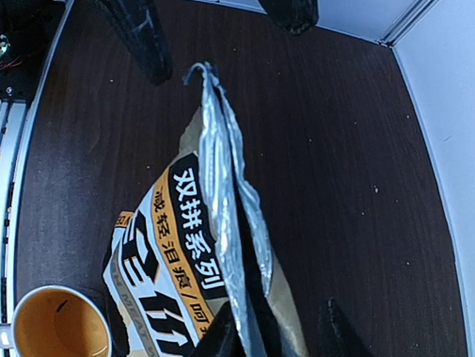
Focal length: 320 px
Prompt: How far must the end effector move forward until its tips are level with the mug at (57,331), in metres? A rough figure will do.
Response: About 0.08 m along the axis.

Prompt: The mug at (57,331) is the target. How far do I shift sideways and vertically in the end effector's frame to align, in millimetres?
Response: It's 241 mm to the left and 201 mm down in the gripper's frame.

